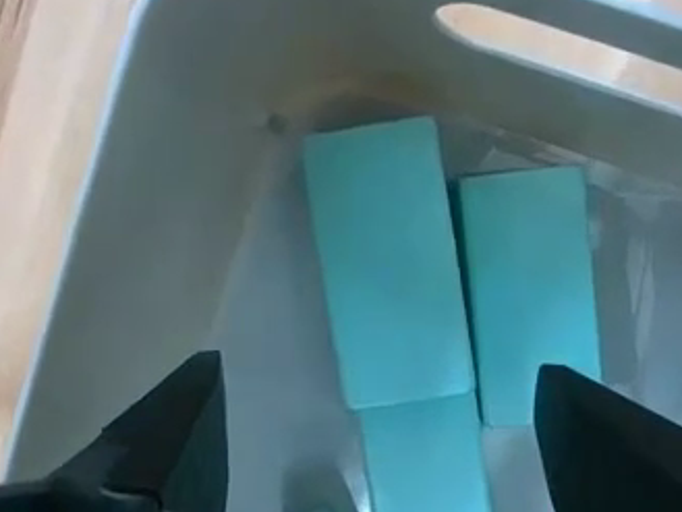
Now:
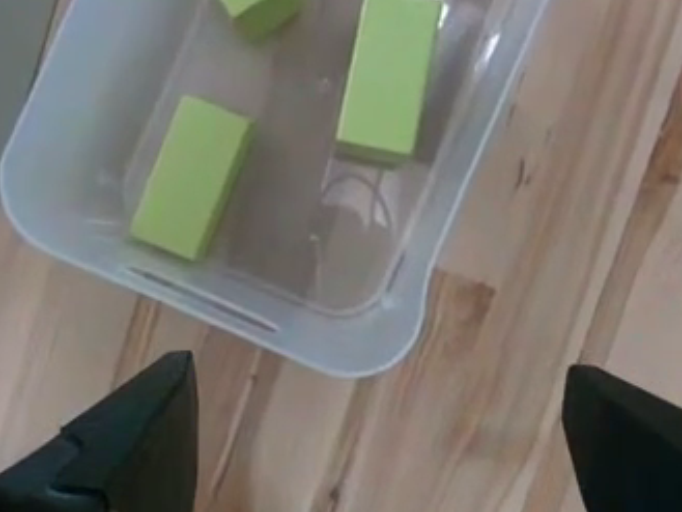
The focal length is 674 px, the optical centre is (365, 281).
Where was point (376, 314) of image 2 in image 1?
out of view
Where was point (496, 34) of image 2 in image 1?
out of view
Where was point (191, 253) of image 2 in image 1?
out of view
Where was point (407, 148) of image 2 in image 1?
out of view
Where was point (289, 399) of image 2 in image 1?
out of view
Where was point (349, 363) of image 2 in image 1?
out of view
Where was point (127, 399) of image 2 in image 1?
on the gripper
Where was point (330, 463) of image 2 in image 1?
out of view
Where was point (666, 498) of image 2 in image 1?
on the gripper
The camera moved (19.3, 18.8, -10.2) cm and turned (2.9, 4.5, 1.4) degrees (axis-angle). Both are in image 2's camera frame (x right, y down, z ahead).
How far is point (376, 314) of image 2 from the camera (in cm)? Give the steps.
Same point in image 1: out of view, so can't triangulate
Depth ≈ 29.0 cm
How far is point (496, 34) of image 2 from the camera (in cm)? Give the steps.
Same point in image 1: out of view, so can't triangulate
Depth ≈ 28.9 cm
